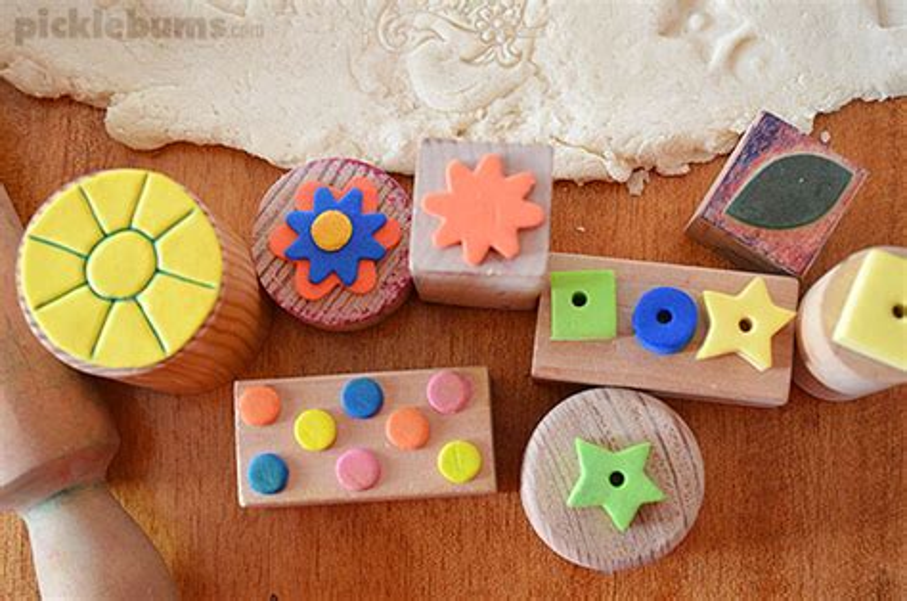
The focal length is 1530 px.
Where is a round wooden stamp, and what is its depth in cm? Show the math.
Pixel: (140, 284)
Edge pixels: (31, 221), (255, 349)
Apparent size = sqrt((255 - 31)**2 + (349 - 221)**2) = 258 px
True size ~ 5.8 cm
Distance from the camera = focal length * true size / apparent size = 1530 * 5.8 / 258 = 34.4 cm
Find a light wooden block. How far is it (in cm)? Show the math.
Pixel: (366, 435)
Edge pixels: (236, 448), (492, 433)
Apparent size = sqrt((492 - 236)**2 + (448 - 433)**2) = 256 px
True size ~ 6.2 cm
Distance from the camera = focal length * true size / apparent size = 1530 * 6.2 / 256 = 37.1 cm
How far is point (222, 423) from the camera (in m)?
0.391
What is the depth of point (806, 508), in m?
0.384
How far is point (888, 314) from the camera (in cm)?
34.2
